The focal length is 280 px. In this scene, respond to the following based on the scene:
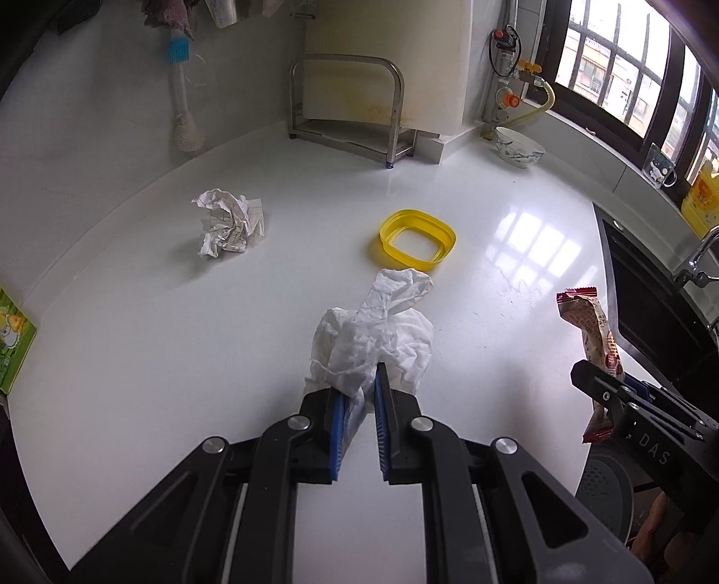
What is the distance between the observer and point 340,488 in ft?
0.475

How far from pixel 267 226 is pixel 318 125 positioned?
0.894 feet

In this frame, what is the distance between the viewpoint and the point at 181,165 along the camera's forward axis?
30.6 centimetres

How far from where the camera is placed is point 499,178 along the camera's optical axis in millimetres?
412

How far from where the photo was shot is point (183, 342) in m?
0.194

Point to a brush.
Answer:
(179,90)

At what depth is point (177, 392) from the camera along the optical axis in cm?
16.9

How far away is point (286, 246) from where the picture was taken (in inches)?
10.41

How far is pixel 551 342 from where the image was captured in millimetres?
218

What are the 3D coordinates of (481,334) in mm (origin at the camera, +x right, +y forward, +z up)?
(105, 220, -28)

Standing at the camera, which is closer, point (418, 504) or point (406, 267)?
point (418, 504)

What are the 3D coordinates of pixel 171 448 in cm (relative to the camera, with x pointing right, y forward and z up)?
(-13.5, 14.3, -10.5)

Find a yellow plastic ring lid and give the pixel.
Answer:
(417, 239)

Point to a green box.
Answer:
(11, 341)

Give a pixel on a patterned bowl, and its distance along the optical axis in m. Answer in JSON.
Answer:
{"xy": [520, 147], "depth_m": 0.412}

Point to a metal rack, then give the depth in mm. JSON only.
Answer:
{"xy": [349, 107], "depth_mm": 346}

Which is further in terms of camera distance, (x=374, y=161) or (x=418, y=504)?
(x=374, y=161)

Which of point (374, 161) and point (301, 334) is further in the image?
point (374, 161)

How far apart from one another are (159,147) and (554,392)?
1.770 ft

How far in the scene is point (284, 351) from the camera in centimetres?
19.9

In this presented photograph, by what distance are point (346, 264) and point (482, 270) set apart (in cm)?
14.0

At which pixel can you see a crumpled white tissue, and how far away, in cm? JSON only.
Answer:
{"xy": [375, 332], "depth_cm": 10.4}

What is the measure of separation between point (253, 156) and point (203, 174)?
93mm
